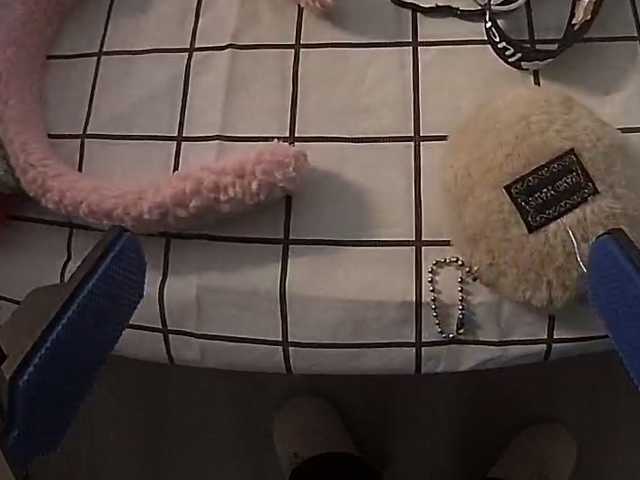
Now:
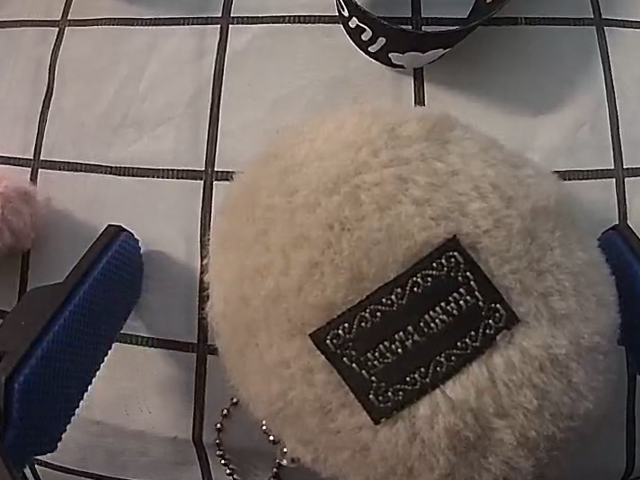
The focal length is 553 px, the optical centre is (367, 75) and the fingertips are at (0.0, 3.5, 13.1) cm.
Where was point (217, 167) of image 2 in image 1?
[422, 133]
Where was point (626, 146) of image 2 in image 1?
out of view
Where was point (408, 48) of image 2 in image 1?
[533, 58]
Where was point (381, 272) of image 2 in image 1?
[539, 161]
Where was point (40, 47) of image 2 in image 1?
[281, 63]
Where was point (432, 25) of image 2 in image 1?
[542, 44]
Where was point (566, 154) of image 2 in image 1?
[624, 117]
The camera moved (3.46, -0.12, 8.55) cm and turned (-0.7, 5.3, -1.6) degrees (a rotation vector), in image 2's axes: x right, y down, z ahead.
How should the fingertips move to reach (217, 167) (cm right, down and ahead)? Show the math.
Same point in image 1: (422, 133)
Lens distortion: small
Corrected for the turn = (422, 133) rotated by (0.7, -5.3, 1.6) degrees = (369, 127)
Shift in x = 369 - 217 = 152 px
Pixels from centre = 369 - 367 = 2 px
Depth = (focal length * move right - pixels from centre * move ahead) / shift = (553 * 3.46 - 2 * 8.55) / 152 = (1913.38 - 17.1) / 152 = 1896.28 / 152 = 12.5 cm
Right of the camera = (x - centre x) * depth / focal length = (217 - 367) * 12.5 / 553 = -3.4 cm
Down from the camera = (y - centre y) * depth / focal length = (167 - 75) * 12.5 / 553 = 2.1 cm
Offset = (right, down, depth) - fingertips = (-3.4, 2.1, 12.5) - (0.0, 3.5, 13.1) = (-3.4, -1.4, -0.6) cm
Would the fingertips close on that exact spot? maybe
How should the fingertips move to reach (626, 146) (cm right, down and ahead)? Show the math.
Same point in image 1: out of view, so can't triangulate
Estimated depth ~ 12.1 cm
Right of the camera ~ 6.2 cm
Down from the camera ~ 1.7 cm
Offset = (right, down, depth) - fingertips = (6.2, 1.7, 12.1) - (0.0, 3.5, 13.1) = (6.2, -1.8, -1.0) cm
Would the fingertips close on that exact spot? no
